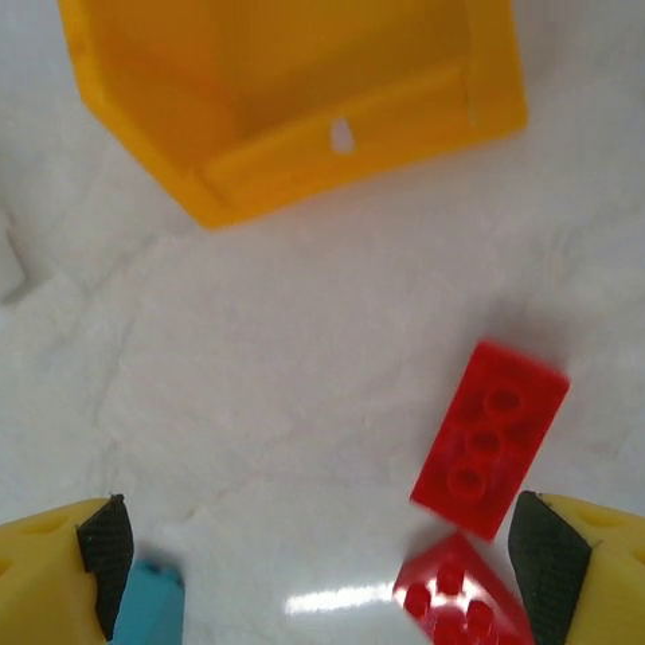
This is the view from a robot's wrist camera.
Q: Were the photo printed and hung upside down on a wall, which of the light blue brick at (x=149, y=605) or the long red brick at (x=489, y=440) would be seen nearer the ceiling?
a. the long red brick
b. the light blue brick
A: b. the light blue brick
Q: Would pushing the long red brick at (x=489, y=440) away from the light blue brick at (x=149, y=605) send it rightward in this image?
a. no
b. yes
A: b. yes
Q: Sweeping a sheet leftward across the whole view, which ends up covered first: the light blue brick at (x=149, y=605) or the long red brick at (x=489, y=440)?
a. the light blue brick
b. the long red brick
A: b. the long red brick
